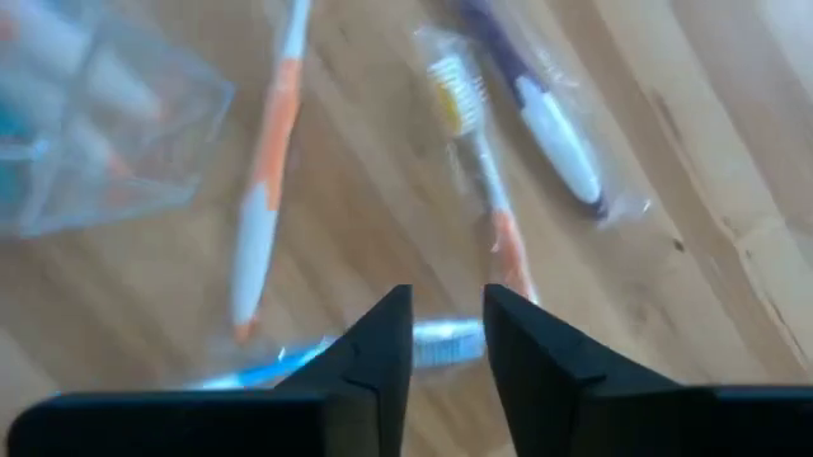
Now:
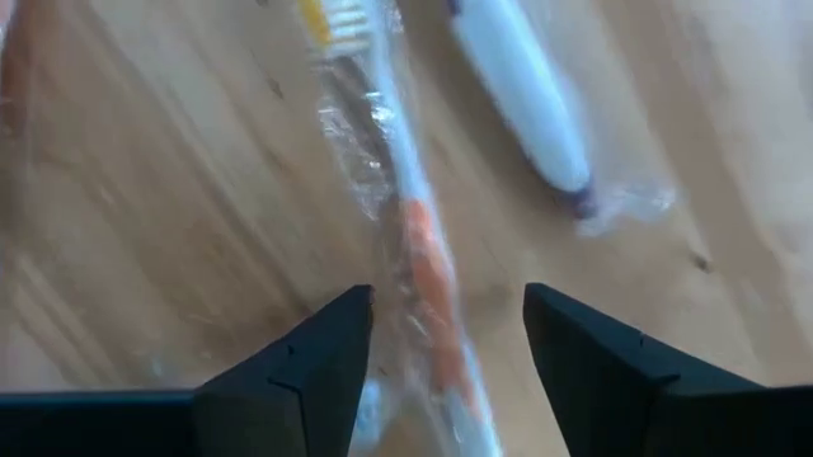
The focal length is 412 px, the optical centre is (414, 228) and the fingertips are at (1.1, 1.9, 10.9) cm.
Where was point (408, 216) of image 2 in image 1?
[498, 219]
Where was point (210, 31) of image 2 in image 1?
[389, 123]
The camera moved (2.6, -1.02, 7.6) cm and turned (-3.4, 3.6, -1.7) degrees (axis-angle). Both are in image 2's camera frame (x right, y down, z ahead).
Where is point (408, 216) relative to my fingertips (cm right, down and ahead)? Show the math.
In image 1: (498, 219)
Lens distortion: small
With the camera's turn undone = (498, 219) rotated by (3.4, -3.6, 1.7) degrees = (472, 197)
Parallax in x = 472 − 408 = 64 px
Pixels from centre = 472 − 414 = 58 px
Depth = (focal length × move right − pixels from centre × move ahead) ÷ parallax = (412 × 2.6 − 58 × 7.6) ÷ 64 = (1071.2 − 440.8) ÷ 64 = 630.4 ÷ 64 = 9.8 cm
Right of the camera = (x − centre x) × depth ÷ focal length = (408 − 414) × 9.8 ÷ 412 = -0.1 cm
Down from the camera = (y − centre y) × depth ÷ focal length = (216 − 228) × 9.8 ÷ 412 = -0.3 cm
Offset = (right, down, depth) − fingertips = (-0.1, -0.3, 9.8) − (1.1, 1.9, 10.9) = (-1.2, -2.2, -1.1) cm
Between the fingers? no
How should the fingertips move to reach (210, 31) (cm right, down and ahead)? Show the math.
In image 1: (389, 123)
Lens distortion: small
With the camera's turn undone = (389, 123) rotated by (3.4, -3.6, 1.7) degrees = (366, 95)
Parallax in x = 366 − 210 = 156 px
Pixels from centre = 366 − 414 = -48 px
Depth = (focal length × move right − pixels from centre × move ahead) ÷ parallax = (412 × 2.6 − (-48) × 7.6) ÷ 156 = (1071.2 − (-364.8)) ÷ 156 = 1436 ÷ 156 = 9.2 cm
Right of the camera = (x − centre x) × depth ÷ focal length = (210 − 414) × 9.2 ÷ 412 = -4.6 cm
Down from the camera = (y − centre y) × depth ÷ focal length = (31 − 228) × 9.2 ÷ 412 = -4.4 cm
Offset = (right, down, depth) − fingertips = (-4.6, -4.4, 9.2) − (1.1, 1.9, 10.9) = (-5.7, -6.3, -1.7) cm
Between the fingers? no
